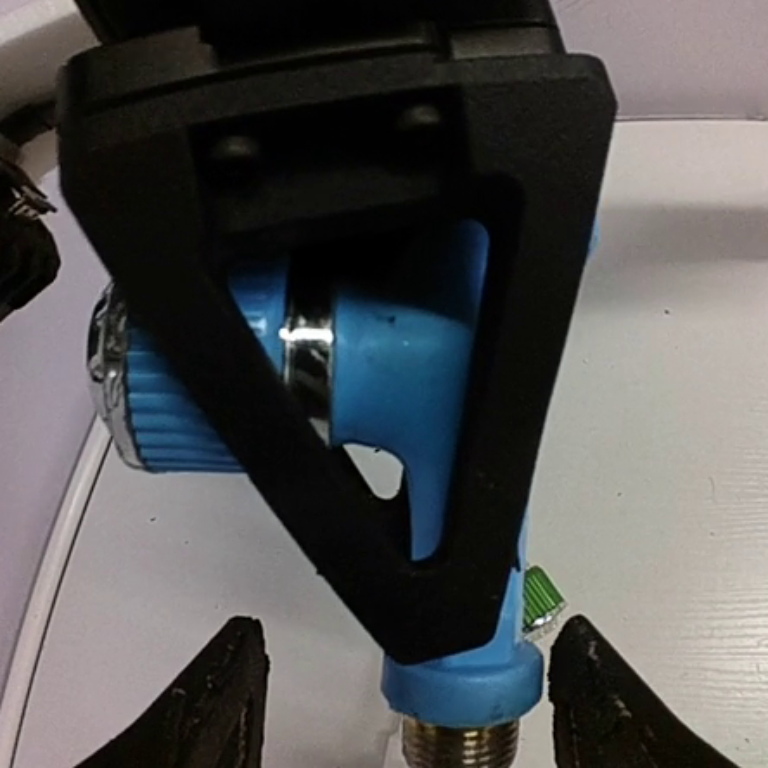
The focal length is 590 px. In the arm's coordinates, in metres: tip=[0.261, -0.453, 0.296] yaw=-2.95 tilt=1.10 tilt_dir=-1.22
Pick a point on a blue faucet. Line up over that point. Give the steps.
Blue faucet: pixel (381, 362)
Going straight down, the gripper lands at: (416, 640)
Offset right in the image ≈ 0.010 m, ignoring height (the point only appears left of the landing spot because of the viewpoint)
Offset up in the image ≈ 0.028 m
Image right, in the arm's axes = (cos(yaw), sin(yaw)) = (cos(-2.95), sin(-2.95)) = (-0.982, -0.190)
Image up, in the arm's axes = (-sin(yaw), cos(yaw)) = (0.190, -0.982)
Move = offset right · image right + offset up · image up = 0.010 · (-0.982, -0.190) + 0.028 · (0.190, -0.982) = (-0.005, -0.029) m
Target = tip + move = (0.261, -0.453) + (-0.005, -0.029) = (0.256, -0.482) m
Length of the move = √((-0.005)² + (-0.029)²) = 0.029 m
Already lined up (within 0.02 m)? 0.029 ≥ 0.02, so no
